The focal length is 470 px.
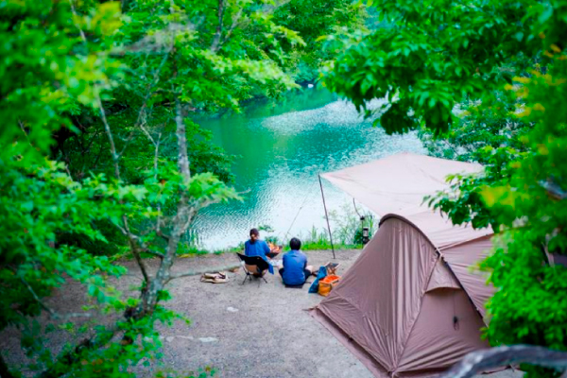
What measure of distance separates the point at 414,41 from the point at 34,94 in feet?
8.15

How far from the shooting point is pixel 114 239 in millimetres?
10219

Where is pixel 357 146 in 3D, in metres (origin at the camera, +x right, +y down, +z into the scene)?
(3.21, -1.82, 20.41)

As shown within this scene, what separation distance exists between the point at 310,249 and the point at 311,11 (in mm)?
4974

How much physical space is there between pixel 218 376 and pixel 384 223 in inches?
112

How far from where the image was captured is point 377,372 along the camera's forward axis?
551 centimetres

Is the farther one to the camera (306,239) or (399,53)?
(306,239)

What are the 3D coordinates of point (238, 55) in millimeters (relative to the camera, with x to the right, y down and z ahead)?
(-487, -1450, 5117)

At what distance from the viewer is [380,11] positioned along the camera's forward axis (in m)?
4.00

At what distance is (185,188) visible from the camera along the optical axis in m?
3.71

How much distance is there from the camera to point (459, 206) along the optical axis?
4055 millimetres

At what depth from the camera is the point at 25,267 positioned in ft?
9.42

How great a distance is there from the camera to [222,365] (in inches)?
227

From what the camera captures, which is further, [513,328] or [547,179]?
[513,328]

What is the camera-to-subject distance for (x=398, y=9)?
3.69 meters

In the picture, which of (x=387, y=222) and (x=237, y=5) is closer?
(x=237, y=5)

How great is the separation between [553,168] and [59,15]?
2.73 meters

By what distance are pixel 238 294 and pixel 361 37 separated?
5.21 meters

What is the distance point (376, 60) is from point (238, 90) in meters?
5.39

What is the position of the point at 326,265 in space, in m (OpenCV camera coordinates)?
(0.78, 1.38, 8.59)

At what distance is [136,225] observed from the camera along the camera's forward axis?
12.1 meters

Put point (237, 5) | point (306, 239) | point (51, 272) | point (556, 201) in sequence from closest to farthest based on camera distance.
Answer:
point (556, 201), point (51, 272), point (237, 5), point (306, 239)

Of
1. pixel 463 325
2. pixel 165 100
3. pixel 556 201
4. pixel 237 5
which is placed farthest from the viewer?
pixel 165 100
